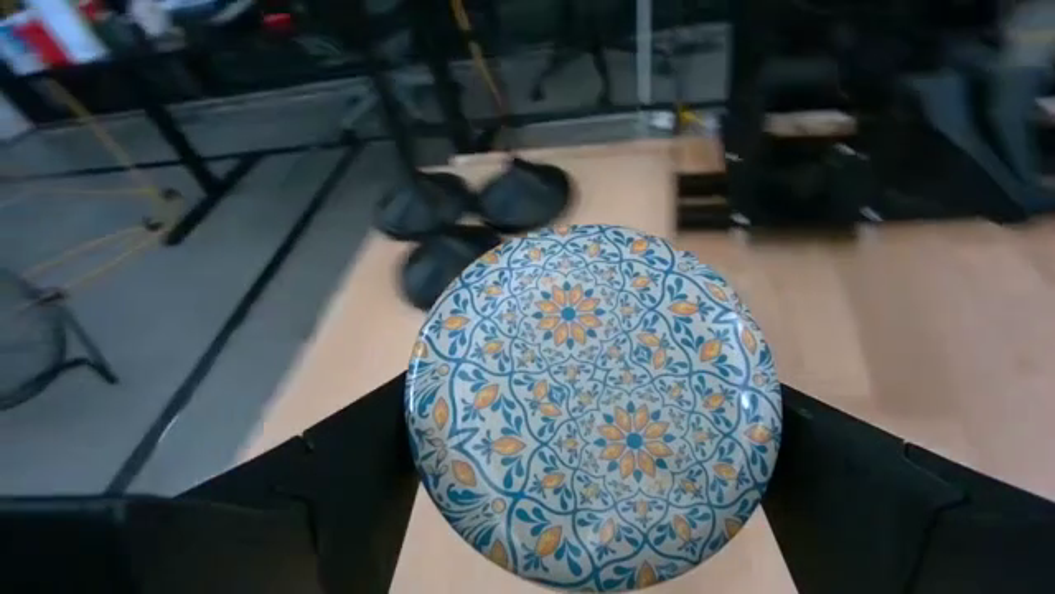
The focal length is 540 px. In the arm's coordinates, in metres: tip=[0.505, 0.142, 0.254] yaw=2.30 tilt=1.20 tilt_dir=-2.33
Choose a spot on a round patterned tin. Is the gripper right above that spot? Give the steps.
Round patterned tin: at (597, 396)
Where the gripper would land: (581, 395)
Error right in the picture ≈ 0.004 m
Error up in the picture ≈ -0.016 m
Picture right, in the arm's axes = (cos(yaw), sin(yaw)) = (cos(2.30), sin(2.30)) = (-0.666, 0.746)
Picture up, in the arm's axes = (-sin(yaw), cos(yaw)) = (-0.746, -0.666)
Move = error right * picture right + error up * picture up = 0.004 * (-0.666, 0.746) + (-0.016) * (-0.746, -0.666) = (0.009, 0.014) m
New position = tip + move = (0.505, 0.142) + (0.009, 0.014) = (0.514, 0.156) m
Length of the move = sqrt(0.009^2 + 0.014^2) = 0.017 m
Lined up (within 0.02 m)? 0.017 < 0.02, so yes
